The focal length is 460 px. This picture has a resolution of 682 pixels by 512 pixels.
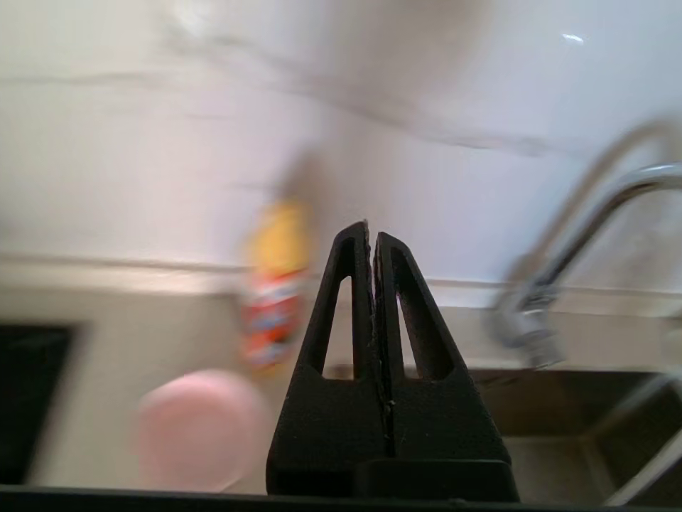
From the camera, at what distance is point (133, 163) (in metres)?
0.457

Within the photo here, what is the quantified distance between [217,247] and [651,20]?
19.00 inches

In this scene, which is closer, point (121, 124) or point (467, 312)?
point (121, 124)

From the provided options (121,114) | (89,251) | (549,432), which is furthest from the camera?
(549,432)

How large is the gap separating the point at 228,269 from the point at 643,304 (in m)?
0.629

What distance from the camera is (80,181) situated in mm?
466

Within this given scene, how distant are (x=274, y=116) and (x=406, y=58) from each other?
0.424 ft

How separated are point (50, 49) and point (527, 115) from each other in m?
0.435

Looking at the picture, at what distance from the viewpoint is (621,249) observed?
25.29 inches

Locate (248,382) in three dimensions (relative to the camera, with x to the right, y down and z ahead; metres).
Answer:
(-0.109, 0.148, 0.536)

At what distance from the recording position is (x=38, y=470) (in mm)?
422

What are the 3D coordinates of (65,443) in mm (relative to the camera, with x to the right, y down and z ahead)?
(-275, 187, 443)

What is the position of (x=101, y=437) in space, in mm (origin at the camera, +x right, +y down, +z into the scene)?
(-244, 185, 455)

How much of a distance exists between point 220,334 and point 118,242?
0.164 meters

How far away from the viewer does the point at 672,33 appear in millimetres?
420

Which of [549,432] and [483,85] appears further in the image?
[549,432]

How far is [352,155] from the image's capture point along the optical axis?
47.7 centimetres

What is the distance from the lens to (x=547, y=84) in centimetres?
44.2

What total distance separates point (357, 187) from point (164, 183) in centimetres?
20.6

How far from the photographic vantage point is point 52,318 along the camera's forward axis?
0.540 meters

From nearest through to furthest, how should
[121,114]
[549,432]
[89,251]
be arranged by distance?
[121,114] → [89,251] → [549,432]

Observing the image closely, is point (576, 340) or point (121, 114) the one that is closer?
point (121, 114)

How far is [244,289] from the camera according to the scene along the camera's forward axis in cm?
60.7
